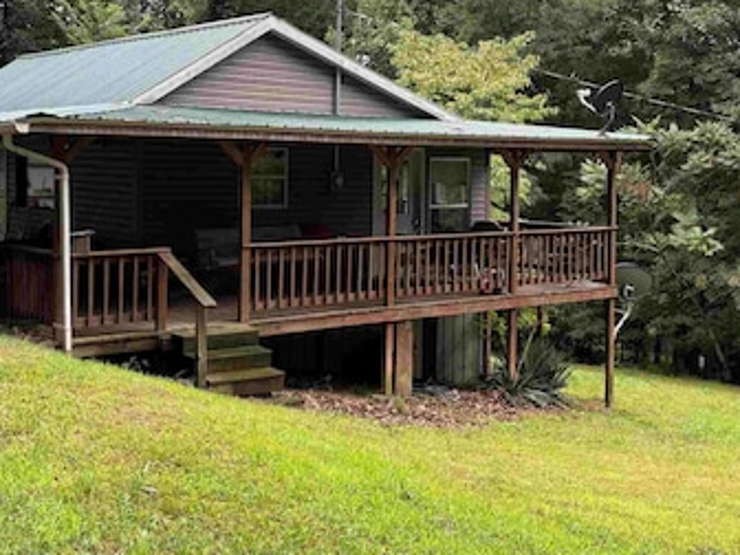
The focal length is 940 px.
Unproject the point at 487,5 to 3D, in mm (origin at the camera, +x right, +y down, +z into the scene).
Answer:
(3169, -7323, 24785)

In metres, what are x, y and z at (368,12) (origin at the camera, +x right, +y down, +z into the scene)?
(-0.02, -8.14, 28.56)

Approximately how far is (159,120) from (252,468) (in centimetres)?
491

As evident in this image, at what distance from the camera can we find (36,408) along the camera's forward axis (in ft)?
23.3

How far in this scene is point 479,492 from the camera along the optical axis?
7297 mm

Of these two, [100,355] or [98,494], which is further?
[100,355]

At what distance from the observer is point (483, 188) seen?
16641 millimetres

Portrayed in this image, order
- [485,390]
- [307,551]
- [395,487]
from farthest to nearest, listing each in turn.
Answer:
[485,390] > [395,487] > [307,551]

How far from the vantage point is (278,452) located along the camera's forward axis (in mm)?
6815

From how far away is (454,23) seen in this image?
26.3m

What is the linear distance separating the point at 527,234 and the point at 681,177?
9.46m

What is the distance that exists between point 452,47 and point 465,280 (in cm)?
1067

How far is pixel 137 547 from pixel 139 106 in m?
8.30

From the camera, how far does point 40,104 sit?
14.8 metres

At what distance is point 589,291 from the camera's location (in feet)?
46.3

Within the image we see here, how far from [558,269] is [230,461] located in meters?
8.81

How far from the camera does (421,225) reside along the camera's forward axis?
15826 mm

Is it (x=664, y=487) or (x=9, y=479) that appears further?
(x=664, y=487)

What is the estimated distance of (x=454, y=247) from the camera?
13.2 m

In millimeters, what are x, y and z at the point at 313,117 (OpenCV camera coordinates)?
(-822, -2384, 14051)

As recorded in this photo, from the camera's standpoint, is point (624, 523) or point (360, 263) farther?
point (360, 263)

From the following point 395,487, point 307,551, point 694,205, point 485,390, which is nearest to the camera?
point 307,551

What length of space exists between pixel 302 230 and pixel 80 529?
952cm
